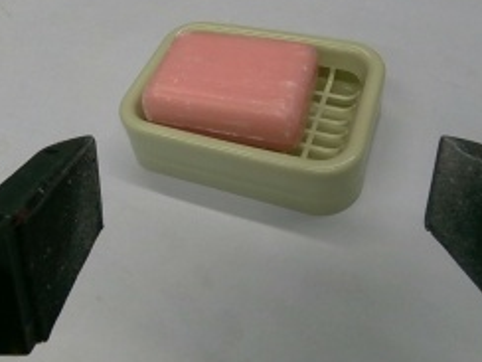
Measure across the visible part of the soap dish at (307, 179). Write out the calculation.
True size ≈ 12.0 cm
Edges: (134, 82), (371, 137)
Size in pixels = √((371 − 134)² + (137 − 82)²) = 243 px
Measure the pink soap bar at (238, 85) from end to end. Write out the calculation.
True size ≈ 7.4 cm
Edges: (159, 67), (309, 102)
Size in pixels = √((309 − 159)² + (102 − 67)²) = 154 px
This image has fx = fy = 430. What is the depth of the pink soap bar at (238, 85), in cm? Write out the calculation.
Depth = focal length × true size / size in pixels = 430 × 7.4 / 154 = 20.7 cm
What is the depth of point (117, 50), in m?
0.295
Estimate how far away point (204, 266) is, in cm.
19.3
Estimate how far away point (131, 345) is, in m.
0.177
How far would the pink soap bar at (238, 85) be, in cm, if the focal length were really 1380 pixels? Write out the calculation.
Depth = focal length × true size / size in pixels = 1380 × 7.4 / 154 = 66.3 cm
